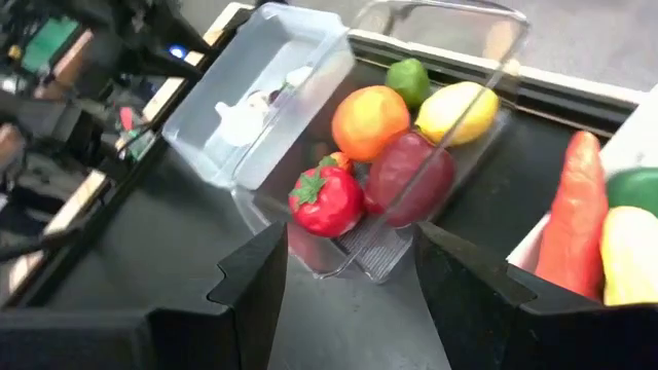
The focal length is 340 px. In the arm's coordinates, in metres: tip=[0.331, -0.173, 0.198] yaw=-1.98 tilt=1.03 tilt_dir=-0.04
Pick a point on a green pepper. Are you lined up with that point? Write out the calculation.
Green pepper: pixel (632, 190)
Going straight down, the gripper lands at: (476, 329)
Error right in the picture ≈ 0.107 m
Error up in the picture ≈ 0.053 m
Picture right, in the arm's axes = (cos(yaw), sin(yaw)) = (cos(-1.98), sin(-1.98)) = (-0.398, -0.917)
Picture up, in the arm's axes = (-sin(yaw), cos(yaw)) = (0.917, -0.398)
Move = error right × picture right + error up × picture up = 0.107 × (-0.398, -0.917) + 0.053 × (0.917, -0.398) = (0.006, -0.119) m
New position = tip + move = (0.331, -0.173) + (0.006, -0.119) = (0.337, -0.292) m
Distance to move = √(0.006² + (-0.119)²) = 0.119 m
Lined up (within 0.02 m)? 0.119 ≥ 0.02, so no
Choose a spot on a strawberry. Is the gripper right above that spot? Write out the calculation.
Strawberry: pixel (325, 201)
Going straight down, the gripper lands at: (476, 329)
Error right in the picture ≈ -0.090 m
Error up in the picture ≈ 0.100 m
Picture right, in the arm's axes = (cos(yaw), sin(yaw)) = (cos(-1.98), sin(-1.98)) = (-0.398, -0.917)
Picture up, in the arm's axes = (-sin(yaw), cos(yaw)) = (0.917, -0.398)
Move = error right × picture right + error up × picture up = -0.090 × (-0.398, -0.917) + 0.100 × (0.917, -0.398) = (0.128, 0.043) m
New position = tip + move = (0.331, -0.173) + (0.128, 0.043) = (0.459, -0.130) m
Distance to move = √(0.128² + 0.043²) = 0.135 m
Lined up (within 0.02 m)? 0.135 ≥ 0.02, so no
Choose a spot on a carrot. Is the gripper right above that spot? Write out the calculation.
Carrot: pixel (572, 211)
Going straight down, the gripper lands at: (476, 329)
Error right in the picture ≈ 0.072 m
Error up in the picture ≈ 0.036 m
Picture right, in the arm's axes = (cos(yaw), sin(yaw)) = (cos(-1.98), sin(-1.98)) = (-0.398, -0.917)
Picture up, in the arm's axes = (-sin(yaw), cos(yaw)) = (0.917, -0.398)
Move = error right × picture right + error up × picture up = 0.072 × (-0.398, -0.917) + 0.036 × (0.917, -0.398) = (0.004, -0.080) m
New position = tip + move = (0.331, -0.173) + (0.004, -0.080) = (0.335, -0.253) m
Distance to move = √(0.004² + (-0.080)²) = 0.080 m
Lined up (within 0.02 m)? 0.080 ≥ 0.02, so no
